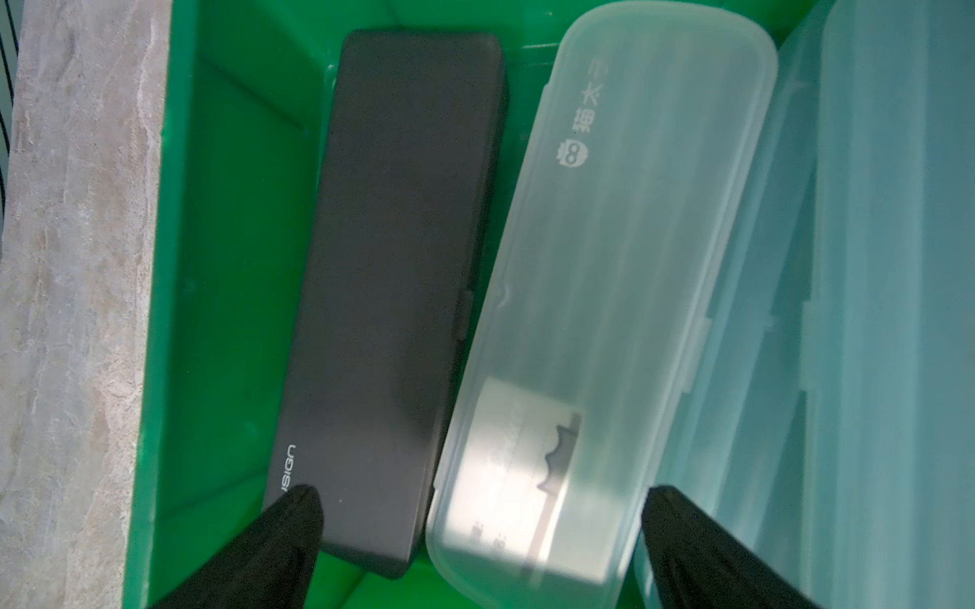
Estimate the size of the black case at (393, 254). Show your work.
Actual span ≈ 19.7 cm
Opposite edges: (341, 558), (432, 32)
Span in the image = √((432 − 341)² + (558 − 32)²) = 534 px
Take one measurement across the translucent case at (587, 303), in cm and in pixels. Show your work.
Actual span ≈ 7.5 cm
Opposite edges: (491, 276), (700, 335)
Span in the image = √((700 − 491)² + (335 − 276)²) = 217 px
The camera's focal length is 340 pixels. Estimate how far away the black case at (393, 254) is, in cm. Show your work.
Depth = focal length × actual span ÷ span in the image = 340 × 19.7 ÷ 534 = 12.5 cm
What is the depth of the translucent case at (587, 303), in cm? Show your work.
Depth = focal length × actual span ÷ span in the image = 340 × 7.5 ÷ 217 = 11.8 cm
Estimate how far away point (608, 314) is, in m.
0.122
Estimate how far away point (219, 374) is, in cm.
13.2
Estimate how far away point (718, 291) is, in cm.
11.8
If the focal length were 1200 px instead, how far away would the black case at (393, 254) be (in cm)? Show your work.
Depth = focal length × actual span ÷ span in the image = 1200 × 19.7 ÷ 534 = 44.3 cm
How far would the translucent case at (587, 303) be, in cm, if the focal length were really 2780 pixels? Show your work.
Depth = focal length × actual span ÷ span in the image = 2780 × 7.5 ÷ 217 = 96.1 cm
